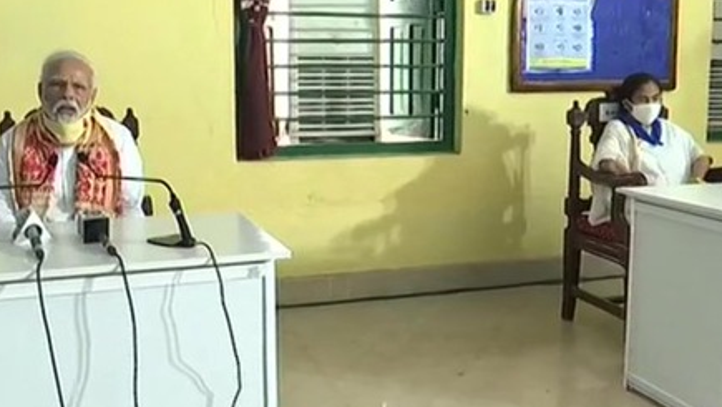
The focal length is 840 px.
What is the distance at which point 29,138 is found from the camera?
266 centimetres

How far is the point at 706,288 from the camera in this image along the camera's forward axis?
256 centimetres

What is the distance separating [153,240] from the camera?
201 centimetres

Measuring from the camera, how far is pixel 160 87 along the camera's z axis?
362 cm

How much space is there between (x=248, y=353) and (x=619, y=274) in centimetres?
299

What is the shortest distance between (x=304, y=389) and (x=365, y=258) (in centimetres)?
125

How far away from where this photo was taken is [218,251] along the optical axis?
1.91 metres

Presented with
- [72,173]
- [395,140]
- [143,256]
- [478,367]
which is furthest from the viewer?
[395,140]

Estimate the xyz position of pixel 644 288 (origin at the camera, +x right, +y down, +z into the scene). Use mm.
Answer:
(930, 276, 2849)

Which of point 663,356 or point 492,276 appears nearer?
point 663,356

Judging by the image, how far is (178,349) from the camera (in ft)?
6.20

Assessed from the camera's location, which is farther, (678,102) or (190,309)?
(678,102)

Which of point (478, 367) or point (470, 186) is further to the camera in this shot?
point (470, 186)

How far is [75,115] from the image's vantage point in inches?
103

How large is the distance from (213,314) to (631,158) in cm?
227

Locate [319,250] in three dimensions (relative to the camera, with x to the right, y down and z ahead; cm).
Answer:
(-20, 22, 402)

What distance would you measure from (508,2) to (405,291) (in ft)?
4.95

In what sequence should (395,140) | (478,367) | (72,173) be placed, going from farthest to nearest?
(395,140) → (478,367) → (72,173)

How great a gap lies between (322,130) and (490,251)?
3.54ft

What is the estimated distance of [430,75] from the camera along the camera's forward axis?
420cm

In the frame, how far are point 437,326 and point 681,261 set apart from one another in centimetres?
128

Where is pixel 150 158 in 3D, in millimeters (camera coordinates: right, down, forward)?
(-932, -197, 3649)

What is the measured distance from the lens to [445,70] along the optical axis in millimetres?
4171
